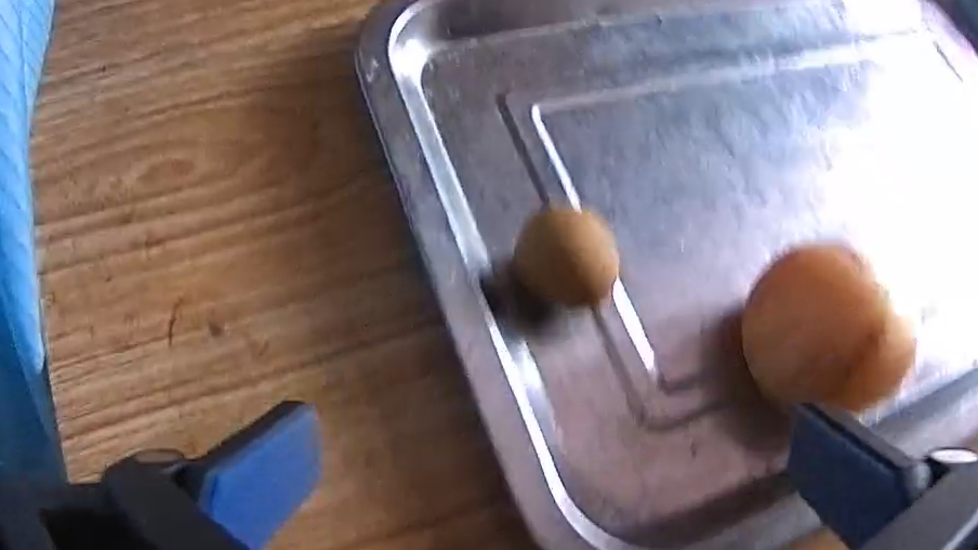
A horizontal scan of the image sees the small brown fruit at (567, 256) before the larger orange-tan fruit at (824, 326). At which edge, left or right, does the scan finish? right
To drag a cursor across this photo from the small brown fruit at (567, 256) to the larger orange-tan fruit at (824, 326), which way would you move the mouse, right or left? right
